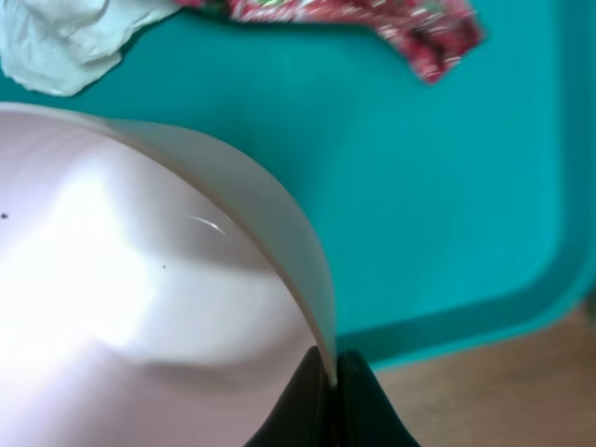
**How much farther off is the spot at pixel (173, 124) than the spot at pixel (306, 364), in mm? Leave out the unit.**
84

**How much farther off is the spot at pixel (535, 302) than the spot at pixel (41, 323), in mm? Leave out the unit.**
47

**How much distance separates the camera from the spot at pixel (51, 35), in mm? Leave out the unit.**
150

**What depth does the camera see the spot at pixel (284, 37) at, in mm? Leave out the unit.**
163

**At what distance from the camera does the spot at pixel (409, 73) appear, in mm? Leave out the unit.**
170

